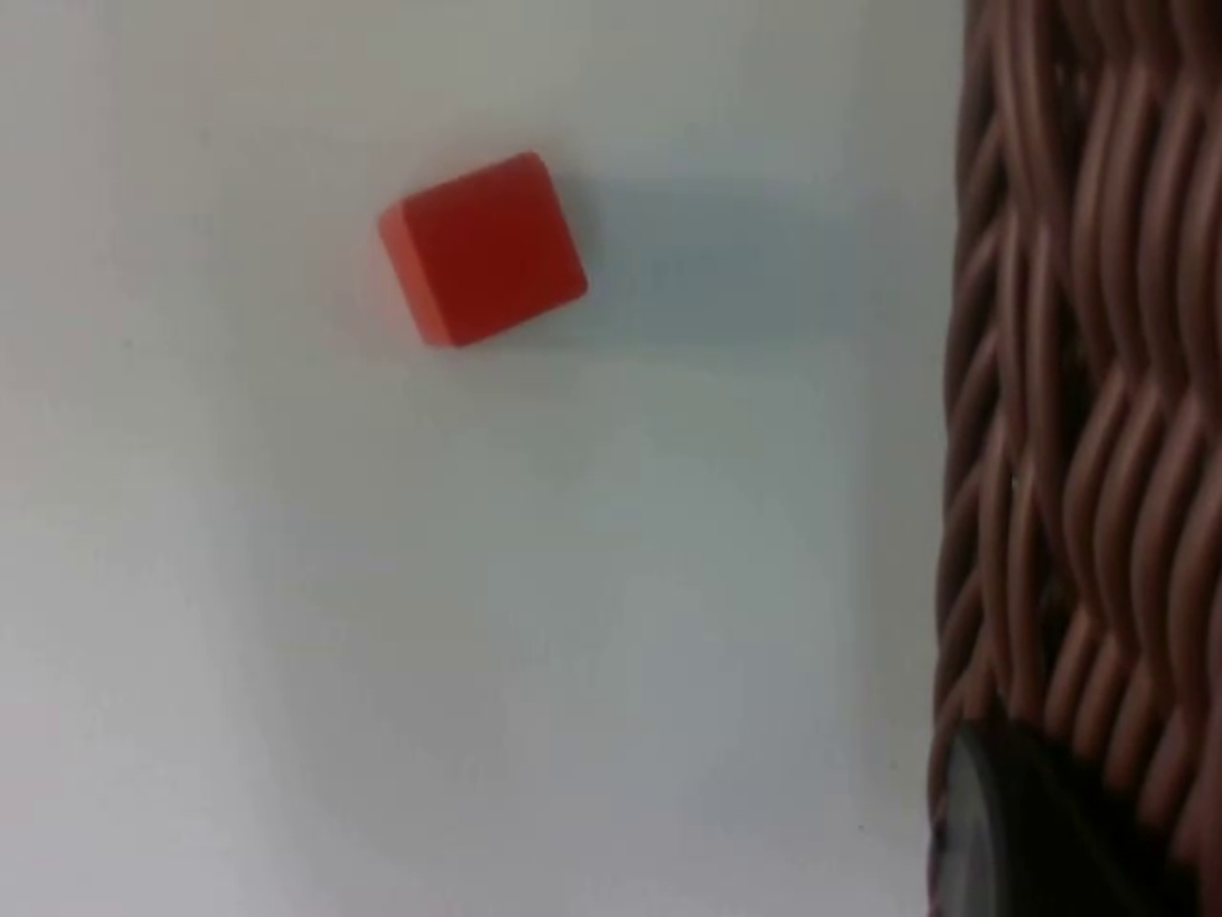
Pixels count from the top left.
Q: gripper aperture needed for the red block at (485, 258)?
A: about 3.6 cm
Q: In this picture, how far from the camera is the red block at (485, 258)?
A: about 22.0 cm
